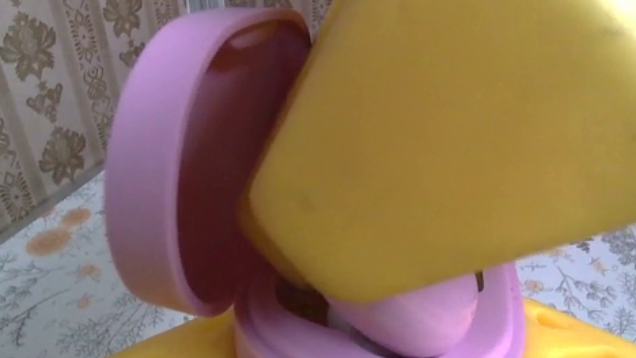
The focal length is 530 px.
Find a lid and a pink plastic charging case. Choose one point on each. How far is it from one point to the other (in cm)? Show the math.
Lid: pixel (182, 102), depth ≈ 5.5 cm
Pink plastic charging case: pixel (162, 132), depth ≈ 5.4 cm
Difference across the image ≈ 0.4 cm
Depth difference = 5.5 - 5.4 = 0.1 cm
Distance = sqrt(difference across the image^2 + depth difference^2) = sqrt(0.4^2 + 0.1^2) = 0.4 cm
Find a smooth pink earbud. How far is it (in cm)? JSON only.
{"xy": [419, 324], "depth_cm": 5.9}
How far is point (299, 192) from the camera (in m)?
0.045
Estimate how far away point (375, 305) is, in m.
0.053
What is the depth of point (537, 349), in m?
0.074
